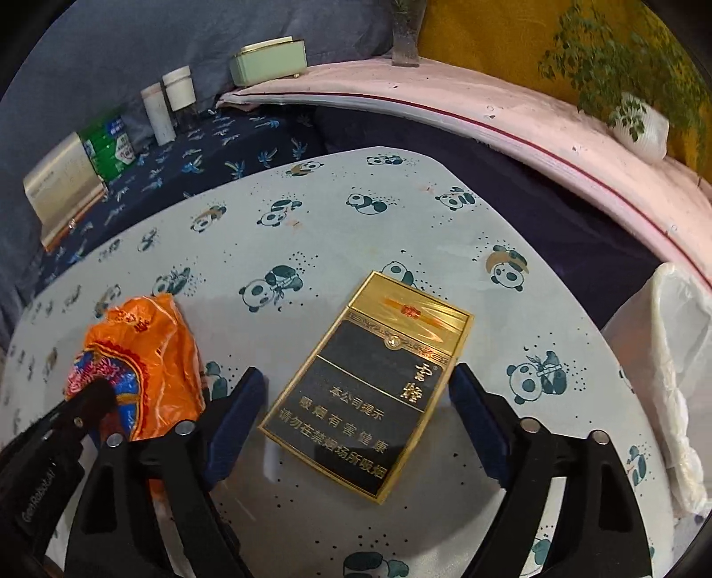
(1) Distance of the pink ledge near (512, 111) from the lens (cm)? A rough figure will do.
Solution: 23
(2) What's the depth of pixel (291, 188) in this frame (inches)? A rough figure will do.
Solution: 8
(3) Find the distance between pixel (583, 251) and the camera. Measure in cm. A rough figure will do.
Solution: 34
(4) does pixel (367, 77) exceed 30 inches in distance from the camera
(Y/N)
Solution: N
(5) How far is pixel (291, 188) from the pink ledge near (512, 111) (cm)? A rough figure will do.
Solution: 27
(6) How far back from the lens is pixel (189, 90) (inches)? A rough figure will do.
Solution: 19
